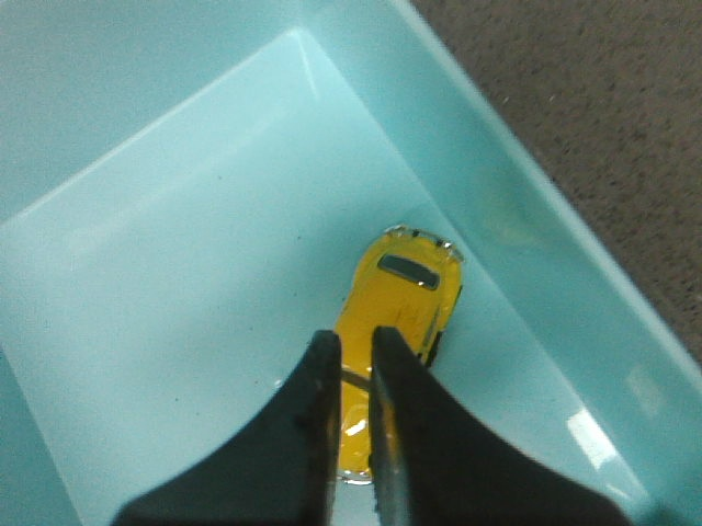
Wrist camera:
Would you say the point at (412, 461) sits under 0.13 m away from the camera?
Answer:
Yes.
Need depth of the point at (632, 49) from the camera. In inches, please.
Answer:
Around 10.8 in.
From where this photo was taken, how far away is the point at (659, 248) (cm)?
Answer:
Around 24.9 cm.
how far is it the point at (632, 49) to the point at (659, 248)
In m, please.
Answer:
Around 0.102 m.
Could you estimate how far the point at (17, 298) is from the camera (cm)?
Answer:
Around 27.1 cm.
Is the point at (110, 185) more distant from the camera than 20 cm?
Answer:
Yes.
